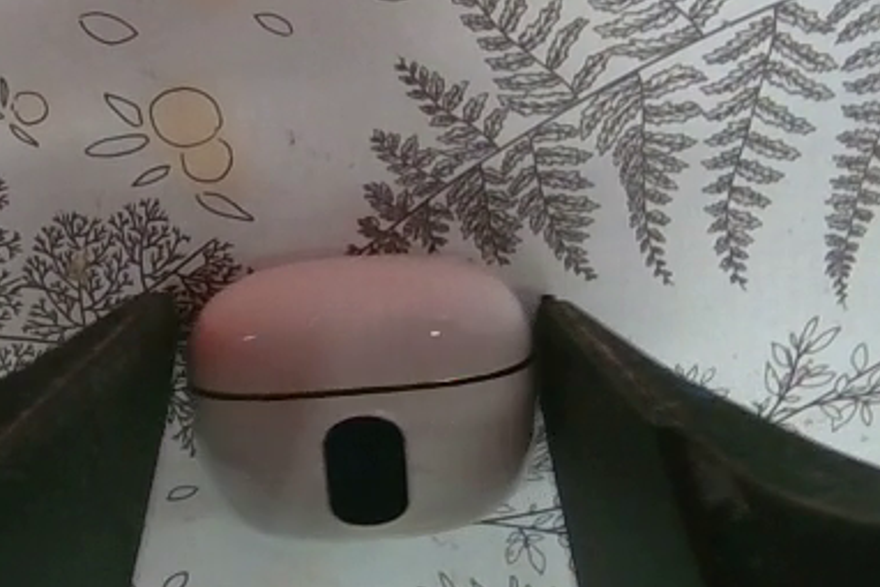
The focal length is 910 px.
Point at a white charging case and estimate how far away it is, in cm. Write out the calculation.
Location: (362, 385)
Opposite edges: (194, 395), (533, 395)
Span in the image = 533 - 194 = 339 px
Real span ≈ 5.3 cm
Depth = focal length · real span / span in the image = 910 · 5.3 / 339 = 14.2 cm
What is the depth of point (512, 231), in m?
0.148
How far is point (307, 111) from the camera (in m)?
0.143
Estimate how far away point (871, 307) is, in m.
0.152
